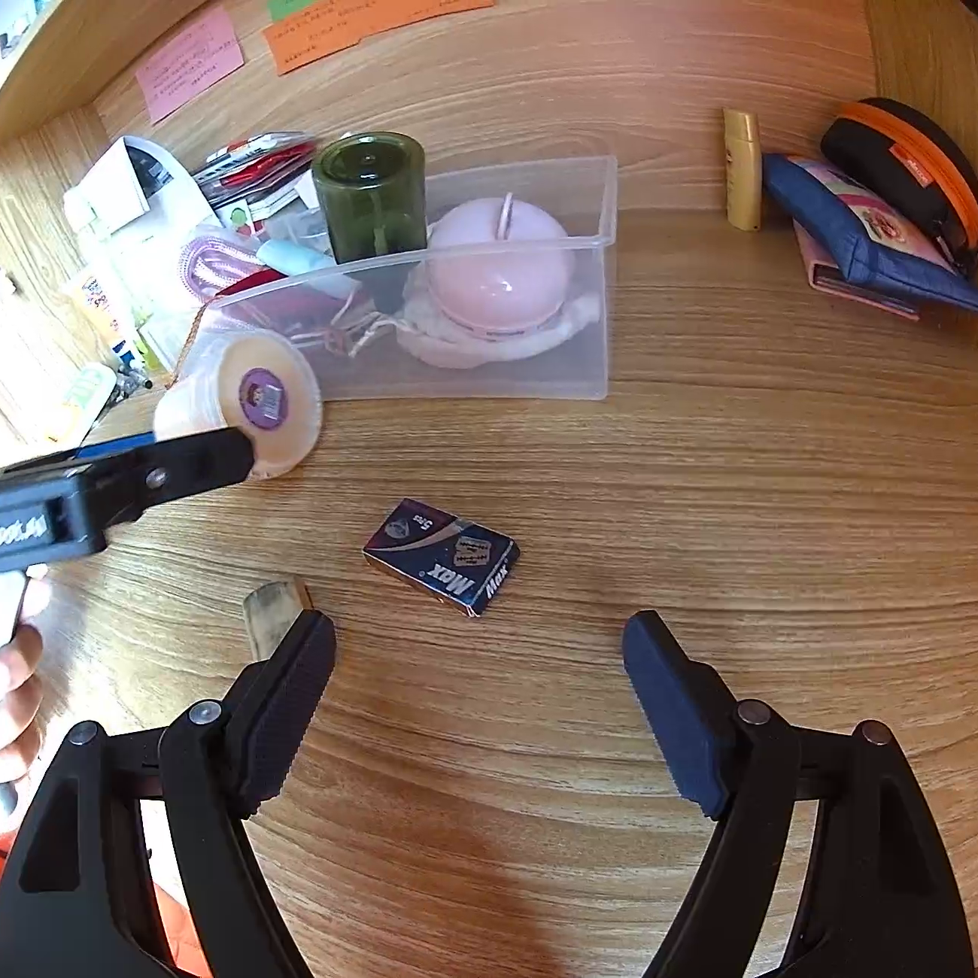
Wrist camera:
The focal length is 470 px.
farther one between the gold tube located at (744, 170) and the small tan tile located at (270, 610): the gold tube
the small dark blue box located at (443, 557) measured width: 2.8 centimetres
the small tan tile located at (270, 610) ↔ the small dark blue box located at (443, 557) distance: 6.3 centimetres
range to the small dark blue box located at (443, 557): 14.7 centimetres
